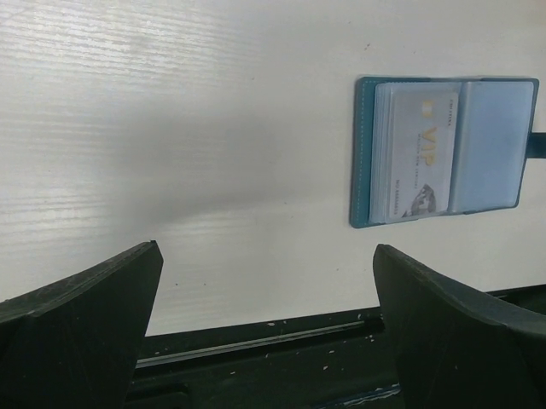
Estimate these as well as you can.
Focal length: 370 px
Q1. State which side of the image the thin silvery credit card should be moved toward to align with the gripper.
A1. left

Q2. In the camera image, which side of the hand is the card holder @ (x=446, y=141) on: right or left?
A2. right

